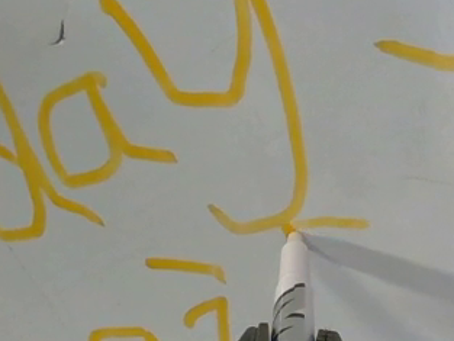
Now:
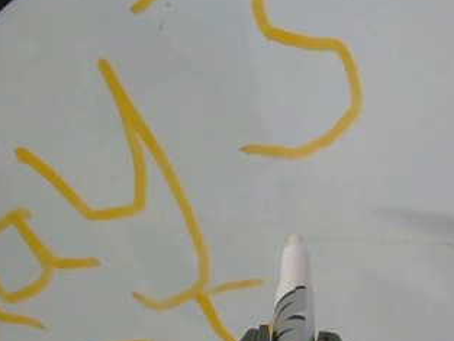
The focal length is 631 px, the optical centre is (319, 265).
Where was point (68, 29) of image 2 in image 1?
out of view
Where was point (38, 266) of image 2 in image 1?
[106, 148]
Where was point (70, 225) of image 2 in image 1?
[150, 105]
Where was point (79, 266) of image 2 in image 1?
[152, 158]
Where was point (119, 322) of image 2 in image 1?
[188, 237]
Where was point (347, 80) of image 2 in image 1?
out of view
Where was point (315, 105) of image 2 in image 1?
out of view
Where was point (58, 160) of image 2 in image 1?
[148, 18]
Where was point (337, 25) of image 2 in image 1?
out of view
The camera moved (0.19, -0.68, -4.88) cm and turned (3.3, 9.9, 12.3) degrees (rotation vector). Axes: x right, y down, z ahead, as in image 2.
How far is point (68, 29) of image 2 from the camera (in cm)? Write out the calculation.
Same point in image 1: out of view, so can't triangulate
Estimated depth ≈ 18.3 cm
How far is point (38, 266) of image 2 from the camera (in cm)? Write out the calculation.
Same point in image 1: (106, 148)
Lens distortion: small
With the camera's turn undone = (106, 148) rotated by (-3.3, -9.9, -12.3) degrees = (-40, 241)
Parallax in x = -40 - 38 = -78 px
Pixels from centre = -40 - 319 = -359 px
Depth = (focal length * move right - pixels from centre * move ahead) / parallax = (631 * 0.19 - (-359) * (-4.88)) / (-78) = (119.89 - 1751.92) / (-78) = -1632.03 / (-78) = 20.9 cm
